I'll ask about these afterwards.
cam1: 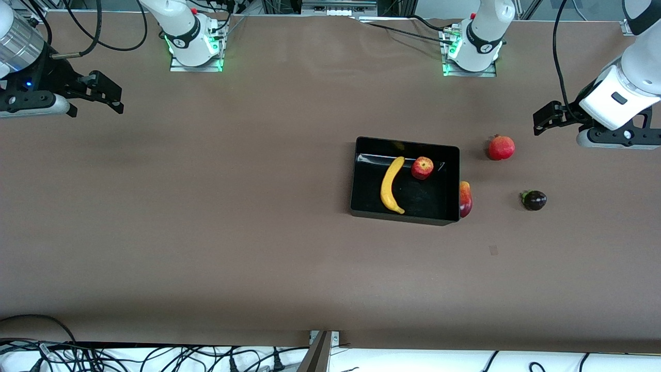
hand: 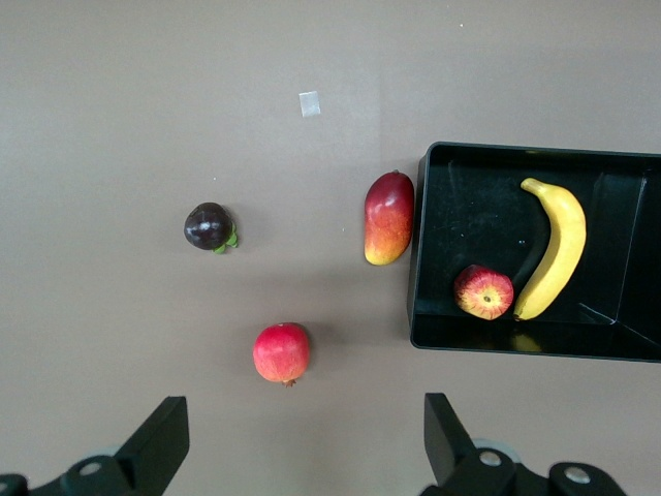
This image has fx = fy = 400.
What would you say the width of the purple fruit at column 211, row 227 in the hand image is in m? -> Measured across, the purple fruit at column 211, row 227 in the hand image comes to 0.065m.
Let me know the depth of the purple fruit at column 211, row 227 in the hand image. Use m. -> The depth of the purple fruit at column 211, row 227 in the hand image is 0.509m.
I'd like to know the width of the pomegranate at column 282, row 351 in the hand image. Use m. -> The pomegranate at column 282, row 351 in the hand image is roughly 0.078m across.
